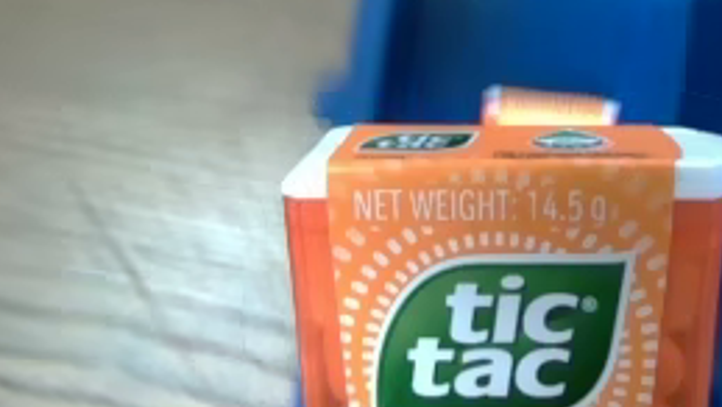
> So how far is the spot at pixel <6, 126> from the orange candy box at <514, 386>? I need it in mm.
228 mm
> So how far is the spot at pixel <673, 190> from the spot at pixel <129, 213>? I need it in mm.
217 mm
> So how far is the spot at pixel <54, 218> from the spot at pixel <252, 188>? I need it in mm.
55 mm
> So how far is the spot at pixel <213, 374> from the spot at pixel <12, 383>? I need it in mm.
55 mm
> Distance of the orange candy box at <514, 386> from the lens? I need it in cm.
7.3 cm
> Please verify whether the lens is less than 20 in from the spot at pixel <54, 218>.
yes
